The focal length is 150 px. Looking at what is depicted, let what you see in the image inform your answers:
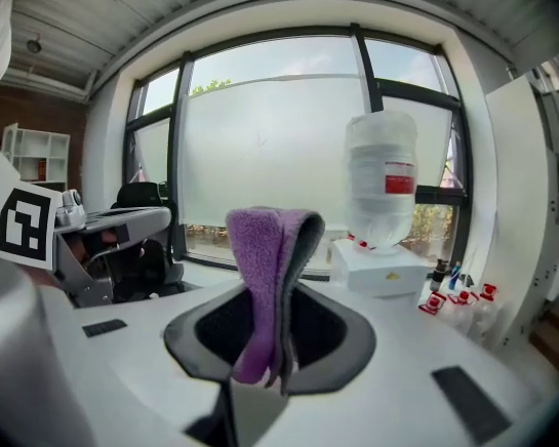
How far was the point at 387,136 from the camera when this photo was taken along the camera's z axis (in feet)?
1.226

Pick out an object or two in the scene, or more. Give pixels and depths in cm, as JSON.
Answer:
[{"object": "cloth", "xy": [266, 275], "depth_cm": 9.2}]

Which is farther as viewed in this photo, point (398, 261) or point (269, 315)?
point (398, 261)

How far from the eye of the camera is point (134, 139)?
1.314m

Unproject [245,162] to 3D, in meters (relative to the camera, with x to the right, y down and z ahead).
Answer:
(-0.262, -0.472, 1.122)

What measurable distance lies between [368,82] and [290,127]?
683 mm

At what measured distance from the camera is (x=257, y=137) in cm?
106.7

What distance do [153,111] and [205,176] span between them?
1132 millimetres

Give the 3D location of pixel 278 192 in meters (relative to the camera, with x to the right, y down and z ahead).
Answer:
(-0.006, -0.230, 1.122)

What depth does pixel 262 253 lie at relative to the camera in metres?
0.092

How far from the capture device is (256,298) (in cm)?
9.4

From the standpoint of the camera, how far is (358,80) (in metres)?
0.825

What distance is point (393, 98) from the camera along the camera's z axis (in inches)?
31.38

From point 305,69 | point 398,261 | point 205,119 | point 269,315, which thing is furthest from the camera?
point 205,119

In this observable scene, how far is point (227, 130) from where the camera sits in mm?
1098

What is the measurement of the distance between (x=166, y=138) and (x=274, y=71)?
1267 millimetres

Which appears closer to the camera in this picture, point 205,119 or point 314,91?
point 314,91

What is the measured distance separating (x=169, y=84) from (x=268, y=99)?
127.6cm
